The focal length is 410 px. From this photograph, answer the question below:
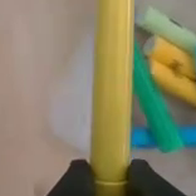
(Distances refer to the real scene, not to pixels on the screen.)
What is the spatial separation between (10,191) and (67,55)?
0.384 feet

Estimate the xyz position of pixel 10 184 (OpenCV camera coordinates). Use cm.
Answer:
(-6.7, 6.6, 30.8)

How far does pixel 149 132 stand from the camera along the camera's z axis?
12.84 inches

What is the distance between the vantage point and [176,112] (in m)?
0.360

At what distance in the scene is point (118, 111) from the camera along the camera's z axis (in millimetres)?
109

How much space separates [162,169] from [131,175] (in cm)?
27.1

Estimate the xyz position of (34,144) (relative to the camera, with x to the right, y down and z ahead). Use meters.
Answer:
(-0.050, 0.037, 0.317)

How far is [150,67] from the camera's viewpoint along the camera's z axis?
1.116ft

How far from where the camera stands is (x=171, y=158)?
1.204 ft

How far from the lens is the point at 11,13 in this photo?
31.9 cm

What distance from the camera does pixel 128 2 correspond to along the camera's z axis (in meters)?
0.113

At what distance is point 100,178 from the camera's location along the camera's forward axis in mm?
106

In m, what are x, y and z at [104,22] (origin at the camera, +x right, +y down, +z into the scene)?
(0.002, -0.020, 0.112)

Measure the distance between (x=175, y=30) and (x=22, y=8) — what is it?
5.05 inches

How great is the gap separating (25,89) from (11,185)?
2.94 inches

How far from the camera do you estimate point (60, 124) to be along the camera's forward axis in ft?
1.070
